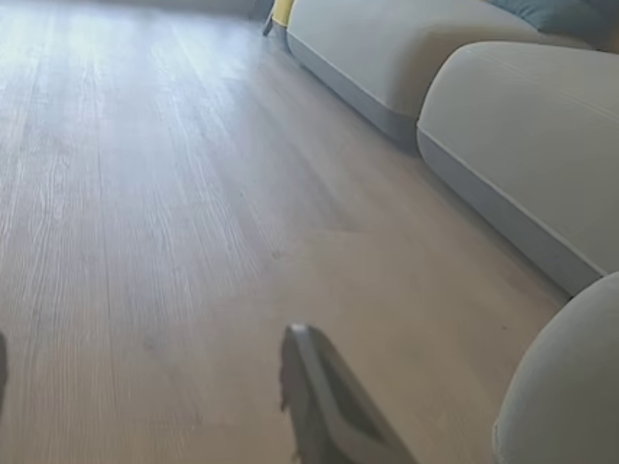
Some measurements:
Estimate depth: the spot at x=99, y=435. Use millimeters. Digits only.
791
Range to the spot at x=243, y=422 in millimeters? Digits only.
879
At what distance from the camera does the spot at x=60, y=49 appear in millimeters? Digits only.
2336
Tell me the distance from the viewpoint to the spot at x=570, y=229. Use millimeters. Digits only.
1323
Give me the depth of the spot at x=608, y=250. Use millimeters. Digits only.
1239
